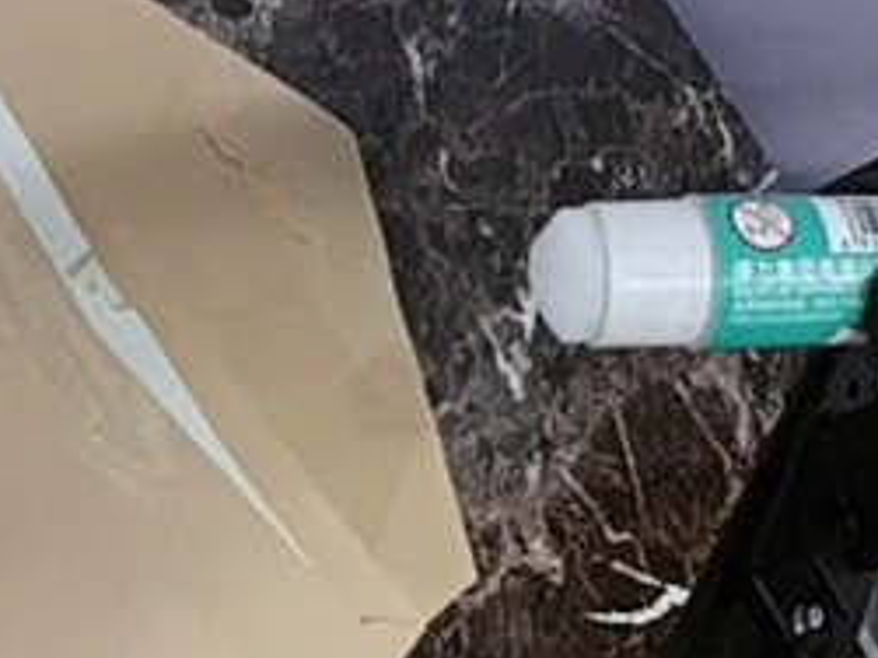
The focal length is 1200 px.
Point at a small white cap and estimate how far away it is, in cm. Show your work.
Pixel: (620, 267)
Edges: (529, 273), (711, 273)
Apparent span = 711 - 529 = 182 px
Actual span: about 2.6 cm
Distance = focal length * actual span / apparent span = 1200 * 2.6 / 182 = 17.1 cm
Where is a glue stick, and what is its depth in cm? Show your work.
Pixel: (736, 274)
Edges: (773, 197), (773, 348)
Apparent span = 348 - 197 = 151 px
Actual span: about 2.2 cm
Distance = focal length * actual span / apparent span = 1200 * 2.2 / 151 = 17.5 cm
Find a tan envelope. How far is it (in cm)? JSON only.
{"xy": [155, 572], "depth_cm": 24.8}
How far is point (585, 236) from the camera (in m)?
0.167
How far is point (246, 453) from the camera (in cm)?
27.4
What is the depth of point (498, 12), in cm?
44.7
